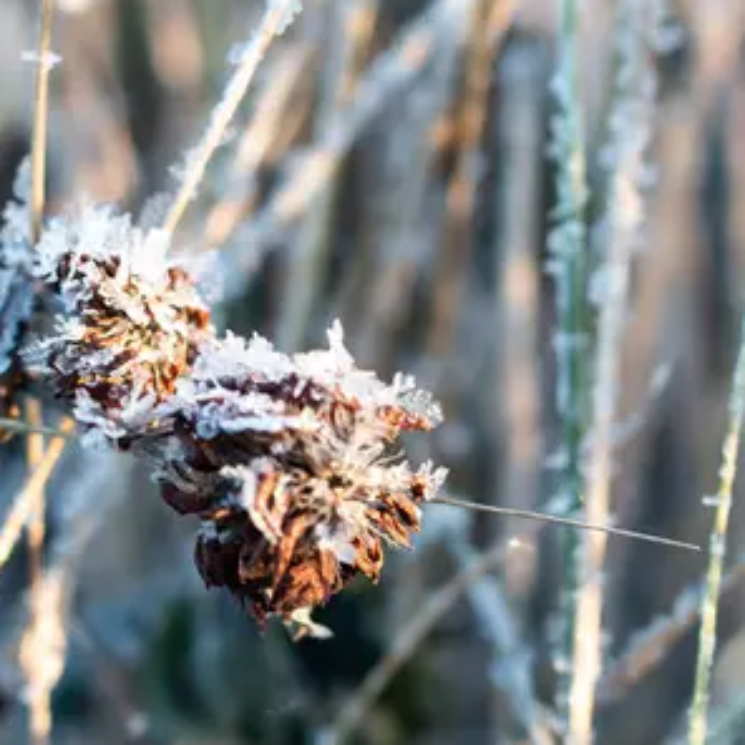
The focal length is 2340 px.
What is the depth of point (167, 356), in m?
0.12
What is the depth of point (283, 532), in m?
0.11
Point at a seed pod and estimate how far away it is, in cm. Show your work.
Position in the image: (290, 469)
Endpoints: (169, 398), (408, 542)
Size in pixels = √((408 − 169)² + (542 − 398)²) = 279 px
Real size ≈ 1.3 cm
Distance = focal length × real size / size in pixels = 2340 × 1.3 / 279 = 10.9 cm
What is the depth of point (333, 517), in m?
0.11
